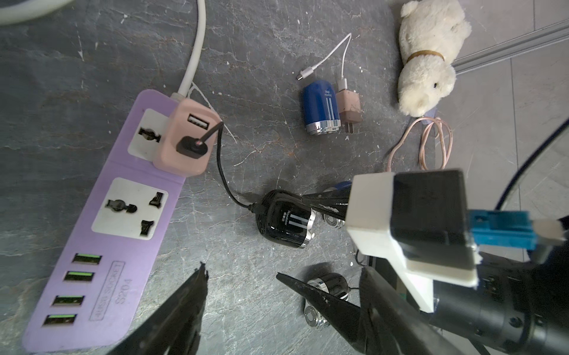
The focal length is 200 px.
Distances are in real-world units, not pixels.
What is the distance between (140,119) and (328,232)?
0.267 meters

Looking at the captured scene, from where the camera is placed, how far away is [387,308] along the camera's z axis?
2.83 inches

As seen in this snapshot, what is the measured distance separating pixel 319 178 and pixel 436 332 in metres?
0.239

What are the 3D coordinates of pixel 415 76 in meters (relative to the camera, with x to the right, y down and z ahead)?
(0.295, -0.196, 0.444)

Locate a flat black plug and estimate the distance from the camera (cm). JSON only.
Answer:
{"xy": [190, 147], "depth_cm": 11.4}

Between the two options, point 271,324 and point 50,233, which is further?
point 271,324

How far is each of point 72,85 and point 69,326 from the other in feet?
0.477

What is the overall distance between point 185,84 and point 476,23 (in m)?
0.782

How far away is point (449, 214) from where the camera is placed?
0.234 feet

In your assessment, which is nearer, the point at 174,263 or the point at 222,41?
the point at 174,263

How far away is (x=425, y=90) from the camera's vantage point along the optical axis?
1.424 ft

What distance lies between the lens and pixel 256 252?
226mm

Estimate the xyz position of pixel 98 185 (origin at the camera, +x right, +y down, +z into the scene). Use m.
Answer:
(-0.116, 0.009, 0.124)

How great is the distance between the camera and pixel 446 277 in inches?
3.30

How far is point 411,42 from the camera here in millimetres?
469

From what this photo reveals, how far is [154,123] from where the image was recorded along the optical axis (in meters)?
0.144

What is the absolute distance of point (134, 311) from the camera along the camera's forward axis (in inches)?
5.18

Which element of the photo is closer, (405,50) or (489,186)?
(405,50)
